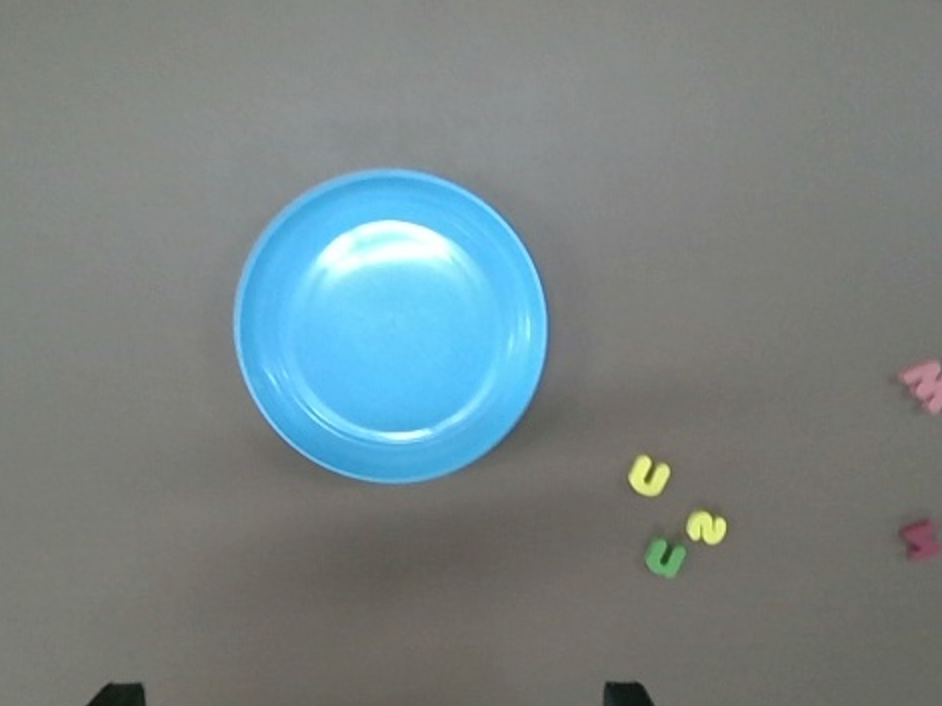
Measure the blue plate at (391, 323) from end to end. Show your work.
Physical size ≈ 19.8 cm
Opposite edges: (278, 214), (501, 437)
Apparent size = √((501 − 278)² + (437 − 214)²) = 315 px
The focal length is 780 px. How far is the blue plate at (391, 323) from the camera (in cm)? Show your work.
Depth = focal length × physical size / apparent size = 780 × 19.8 / 315 = 49.0 cm
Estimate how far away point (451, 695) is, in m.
0.56
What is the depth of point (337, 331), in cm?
51.1
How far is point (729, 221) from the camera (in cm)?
50.4
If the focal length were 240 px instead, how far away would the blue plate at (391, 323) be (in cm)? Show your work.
Depth = focal length × physical size / apparent size = 240 × 19.8 / 315 = 15.1 cm
